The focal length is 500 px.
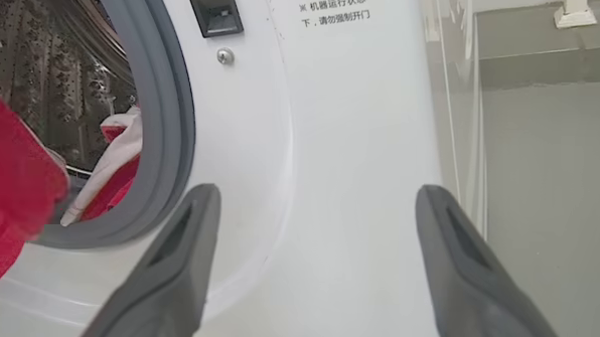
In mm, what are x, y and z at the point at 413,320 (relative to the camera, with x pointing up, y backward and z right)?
(-84, -283, 63)

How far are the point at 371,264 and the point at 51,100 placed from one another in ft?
1.554

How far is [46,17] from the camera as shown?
1.926 feet

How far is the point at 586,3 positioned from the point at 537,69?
14.9 cm

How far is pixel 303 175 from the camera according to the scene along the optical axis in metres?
0.241

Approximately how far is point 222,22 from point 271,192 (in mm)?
100

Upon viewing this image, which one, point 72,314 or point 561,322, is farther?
point 561,322

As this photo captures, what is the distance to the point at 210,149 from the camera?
0.276 m

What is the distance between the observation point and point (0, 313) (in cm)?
44.9

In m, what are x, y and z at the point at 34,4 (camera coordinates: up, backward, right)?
(0.199, -0.575, -0.323)

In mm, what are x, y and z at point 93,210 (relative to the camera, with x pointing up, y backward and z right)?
(-30, -357, -149)

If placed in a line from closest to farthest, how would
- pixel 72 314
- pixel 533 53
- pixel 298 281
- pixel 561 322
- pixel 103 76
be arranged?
pixel 298 281 → pixel 72 314 → pixel 561 322 → pixel 103 76 → pixel 533 53

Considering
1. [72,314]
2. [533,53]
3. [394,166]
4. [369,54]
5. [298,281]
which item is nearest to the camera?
[369,54]

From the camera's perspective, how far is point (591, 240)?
1.941 feet

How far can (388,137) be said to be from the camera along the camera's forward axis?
8.38 inches

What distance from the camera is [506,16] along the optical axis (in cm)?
92.2

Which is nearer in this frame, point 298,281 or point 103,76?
point 298,281

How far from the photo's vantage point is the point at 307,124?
0.221 m

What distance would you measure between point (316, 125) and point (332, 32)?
4.6 cm

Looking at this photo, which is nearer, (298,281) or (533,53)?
(298,281)

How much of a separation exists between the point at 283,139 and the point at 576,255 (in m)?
0.484

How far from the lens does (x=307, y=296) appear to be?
0.298 metres

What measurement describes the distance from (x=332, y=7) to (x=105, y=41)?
0.552 metres
